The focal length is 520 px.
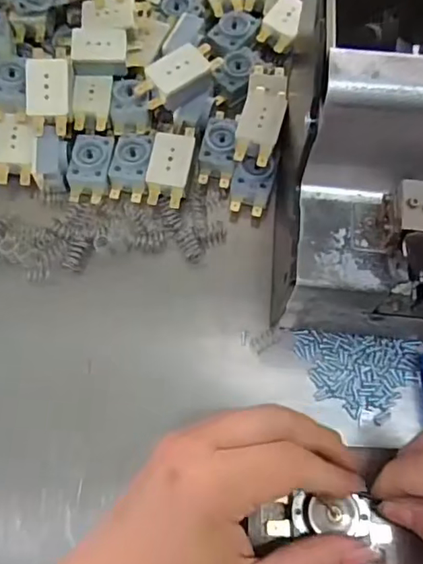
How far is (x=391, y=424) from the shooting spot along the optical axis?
0.30 metres

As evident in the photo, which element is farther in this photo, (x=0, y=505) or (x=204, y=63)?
(x=204, y=63)

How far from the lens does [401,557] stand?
25.1cm

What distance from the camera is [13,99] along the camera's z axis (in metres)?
0.34

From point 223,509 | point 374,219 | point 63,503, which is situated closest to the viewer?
point 223,509

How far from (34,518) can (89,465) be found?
39 millimetres

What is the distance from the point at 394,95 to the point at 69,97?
219 mm

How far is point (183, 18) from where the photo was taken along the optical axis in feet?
1.24

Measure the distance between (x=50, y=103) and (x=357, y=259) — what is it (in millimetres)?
220

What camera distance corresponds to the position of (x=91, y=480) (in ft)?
0.95

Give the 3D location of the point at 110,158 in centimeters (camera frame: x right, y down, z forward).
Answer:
(-6.7, -8.3, 34.4)

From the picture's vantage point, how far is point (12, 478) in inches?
11.29

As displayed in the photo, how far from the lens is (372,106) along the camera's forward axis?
21.0 centimetres

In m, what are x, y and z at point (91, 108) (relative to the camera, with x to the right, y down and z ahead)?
(-0.083, -0.121, 0.356)

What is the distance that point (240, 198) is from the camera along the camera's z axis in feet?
1.12

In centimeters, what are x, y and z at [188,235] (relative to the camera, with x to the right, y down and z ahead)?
(-1.5, -3.0, 33.6)

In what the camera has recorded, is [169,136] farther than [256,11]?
No

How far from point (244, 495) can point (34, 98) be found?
0.27m

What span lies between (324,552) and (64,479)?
5.64 inches

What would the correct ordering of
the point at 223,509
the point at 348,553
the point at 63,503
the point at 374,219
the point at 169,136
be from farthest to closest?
the point at 169,136 → the point at 63,503 → the point at 374,219 → the point at 348,553 → the point at 223,509

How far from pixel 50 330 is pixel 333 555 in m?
0.20

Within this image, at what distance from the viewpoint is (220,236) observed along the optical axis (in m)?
0.34
